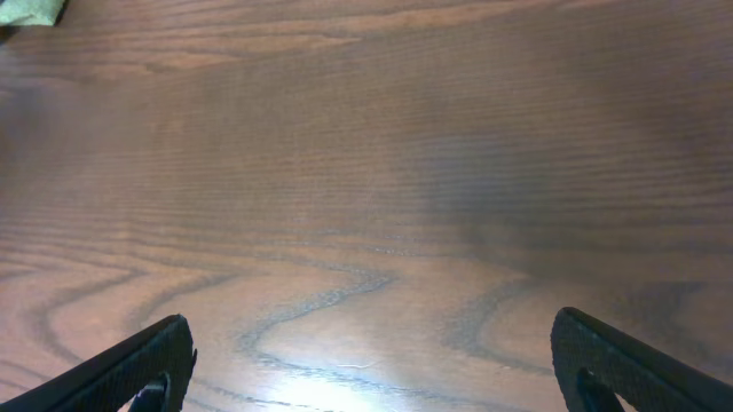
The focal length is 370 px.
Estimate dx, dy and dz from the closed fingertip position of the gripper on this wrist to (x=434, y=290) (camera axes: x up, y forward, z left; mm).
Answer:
(-16, 127, -43)

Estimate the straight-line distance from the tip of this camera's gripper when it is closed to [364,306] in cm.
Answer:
13.8

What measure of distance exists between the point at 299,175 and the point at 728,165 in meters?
0.251

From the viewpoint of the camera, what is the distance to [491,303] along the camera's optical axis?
0.211m

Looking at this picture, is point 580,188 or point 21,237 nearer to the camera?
point 580,188

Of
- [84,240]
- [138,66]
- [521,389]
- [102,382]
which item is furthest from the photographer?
[138,66]

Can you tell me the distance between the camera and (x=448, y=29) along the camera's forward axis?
26.5 cm

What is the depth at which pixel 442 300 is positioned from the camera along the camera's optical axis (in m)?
0.219

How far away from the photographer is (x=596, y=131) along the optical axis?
0.220m

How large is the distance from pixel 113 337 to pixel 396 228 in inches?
8.90

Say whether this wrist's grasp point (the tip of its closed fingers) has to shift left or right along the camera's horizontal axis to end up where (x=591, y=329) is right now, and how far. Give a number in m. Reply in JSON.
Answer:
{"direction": "right", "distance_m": 0.049}

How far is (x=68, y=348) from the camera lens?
282 mm

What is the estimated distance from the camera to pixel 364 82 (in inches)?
10.70

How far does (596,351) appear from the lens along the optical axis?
0.251 feet

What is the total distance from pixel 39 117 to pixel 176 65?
16.1 centimetres

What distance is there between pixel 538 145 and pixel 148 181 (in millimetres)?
295

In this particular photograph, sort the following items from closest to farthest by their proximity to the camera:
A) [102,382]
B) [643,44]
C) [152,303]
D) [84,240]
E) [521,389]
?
1. [102,382]
2. [521,389]
3. [643,44]
4. [152,303]
5. [84,240]

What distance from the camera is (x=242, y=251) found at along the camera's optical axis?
10.36 inches

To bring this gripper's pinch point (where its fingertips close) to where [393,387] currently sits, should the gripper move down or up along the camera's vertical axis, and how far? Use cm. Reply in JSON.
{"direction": "down", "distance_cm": 7.1}

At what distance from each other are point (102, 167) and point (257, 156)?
0.154 meters

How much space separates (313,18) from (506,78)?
0.162 m

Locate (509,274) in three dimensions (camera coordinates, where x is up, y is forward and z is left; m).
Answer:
(-0.040, 0.213, -0.084)

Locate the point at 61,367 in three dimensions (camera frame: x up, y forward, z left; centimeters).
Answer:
(-12.4, 27.9, 22.9)

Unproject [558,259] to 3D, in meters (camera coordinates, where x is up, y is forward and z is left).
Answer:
(-0.031, 0.208, -0.110)

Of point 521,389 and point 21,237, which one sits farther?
point 21,237

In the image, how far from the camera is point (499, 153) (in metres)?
0.232

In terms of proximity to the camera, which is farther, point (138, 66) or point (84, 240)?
point (138, 66)
